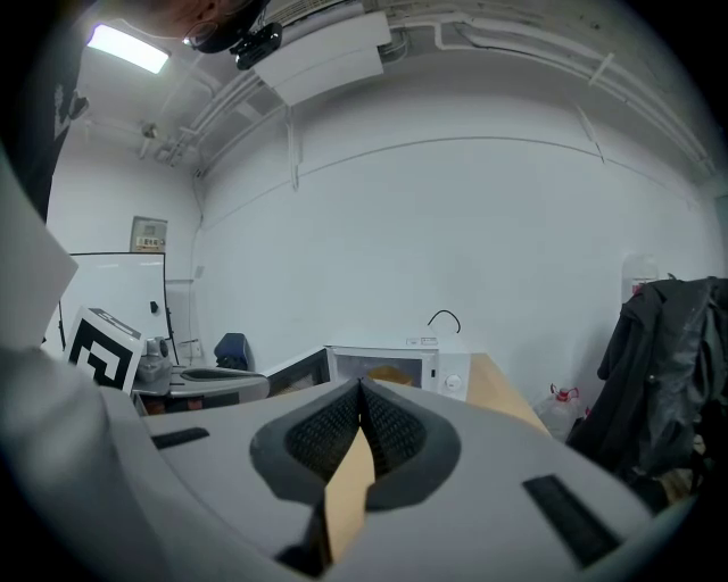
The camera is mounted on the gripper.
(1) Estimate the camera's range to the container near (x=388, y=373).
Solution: About 60.6 cm
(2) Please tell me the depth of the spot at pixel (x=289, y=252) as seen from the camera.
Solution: About 119.3 cm
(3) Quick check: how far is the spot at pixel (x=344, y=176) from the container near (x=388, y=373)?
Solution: About 119.7 cm
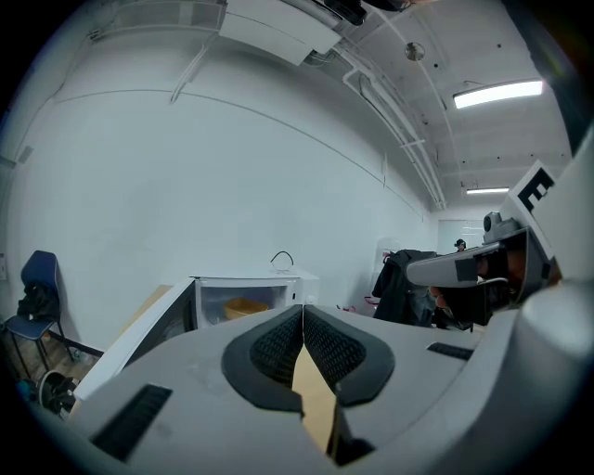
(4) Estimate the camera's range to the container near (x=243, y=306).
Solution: About 52.7 cm
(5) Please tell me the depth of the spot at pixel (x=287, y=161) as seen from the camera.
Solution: About 102.7 cm
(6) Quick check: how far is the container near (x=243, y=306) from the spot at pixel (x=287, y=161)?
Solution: About 102.6 cm
